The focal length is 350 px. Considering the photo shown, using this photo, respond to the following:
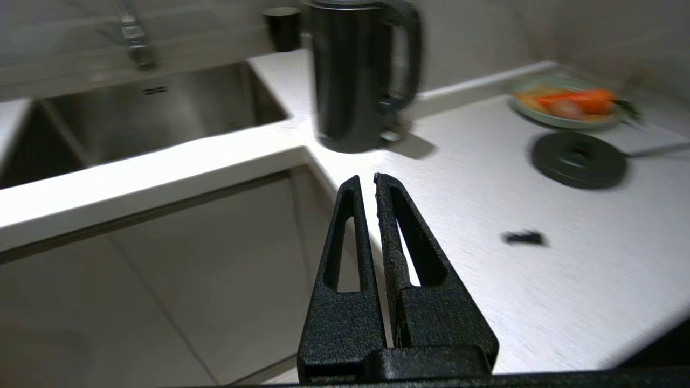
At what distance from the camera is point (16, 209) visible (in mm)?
496

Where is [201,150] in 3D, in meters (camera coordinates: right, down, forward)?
(-0.258, -0.082, 0.609)

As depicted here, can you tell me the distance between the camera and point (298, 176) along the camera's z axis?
25.99 inches

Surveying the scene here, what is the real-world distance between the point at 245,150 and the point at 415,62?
31.9 centimetres

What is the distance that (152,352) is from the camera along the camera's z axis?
0.779 m

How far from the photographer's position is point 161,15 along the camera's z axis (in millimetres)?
877

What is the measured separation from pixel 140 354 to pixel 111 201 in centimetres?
43.6

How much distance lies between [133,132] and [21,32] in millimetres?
299

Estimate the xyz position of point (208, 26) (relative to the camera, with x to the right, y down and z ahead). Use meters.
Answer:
(-0.372, -0.454, 0.921)

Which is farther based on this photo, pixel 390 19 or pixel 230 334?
pixel 230 334

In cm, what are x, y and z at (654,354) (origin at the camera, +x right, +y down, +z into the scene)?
(28.6, 14.7, 32.3)

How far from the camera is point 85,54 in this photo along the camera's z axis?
0.868 metres

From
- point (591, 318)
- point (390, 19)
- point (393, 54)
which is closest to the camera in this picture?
point (591, 318)

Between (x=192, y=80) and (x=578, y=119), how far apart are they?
89.3 cm

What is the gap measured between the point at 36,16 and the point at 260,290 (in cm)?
81.2

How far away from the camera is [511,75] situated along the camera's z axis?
727 millimetres

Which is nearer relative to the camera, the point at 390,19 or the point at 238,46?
the point at 390,19

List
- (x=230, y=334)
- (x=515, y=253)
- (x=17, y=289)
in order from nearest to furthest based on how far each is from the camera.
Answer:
(x=515, y=253) < (x=17, y=289) < (x=230, y=334)

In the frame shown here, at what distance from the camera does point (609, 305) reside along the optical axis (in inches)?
14.15

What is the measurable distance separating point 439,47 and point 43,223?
785 millimetres

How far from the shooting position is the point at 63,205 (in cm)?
50.1

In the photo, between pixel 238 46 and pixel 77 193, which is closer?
pixel 77 193

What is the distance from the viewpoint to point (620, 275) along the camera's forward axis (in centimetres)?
38.7
